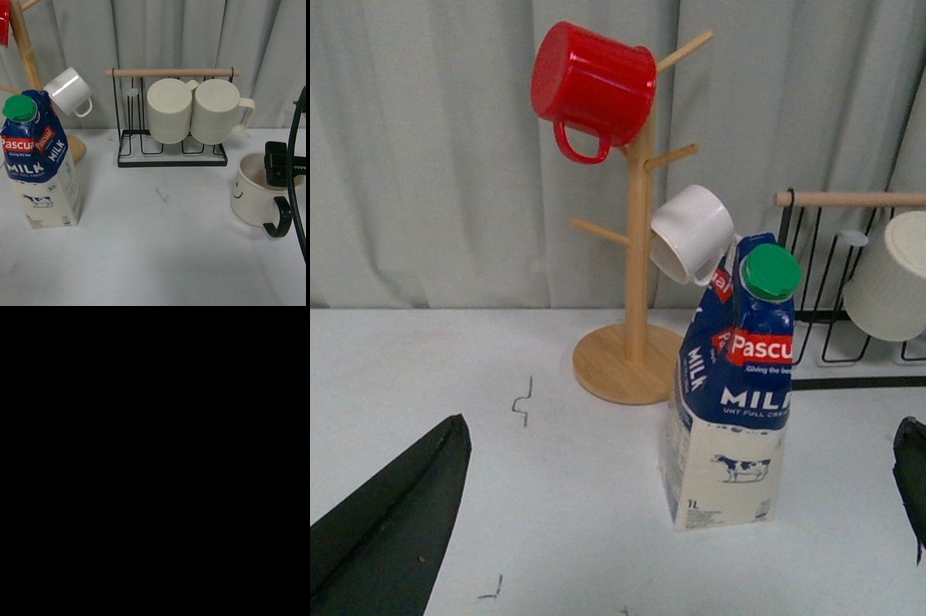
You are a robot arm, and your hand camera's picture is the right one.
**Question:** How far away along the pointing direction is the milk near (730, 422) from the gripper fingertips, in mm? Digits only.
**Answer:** 155

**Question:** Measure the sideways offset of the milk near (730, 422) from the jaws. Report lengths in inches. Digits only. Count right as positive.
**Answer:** 2.1

